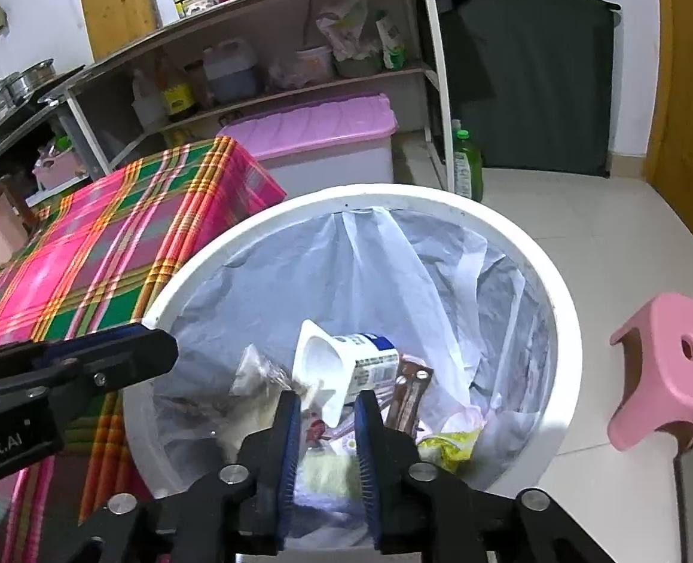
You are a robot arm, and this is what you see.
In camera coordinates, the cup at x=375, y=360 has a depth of 0.248 m.
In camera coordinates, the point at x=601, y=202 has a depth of 1.002 m.
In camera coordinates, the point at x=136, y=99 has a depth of 1.005 m.
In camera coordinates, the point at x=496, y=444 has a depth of 0.173 m.
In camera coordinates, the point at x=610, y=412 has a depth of 0.559 m.
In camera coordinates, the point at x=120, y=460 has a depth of 0.150 m.
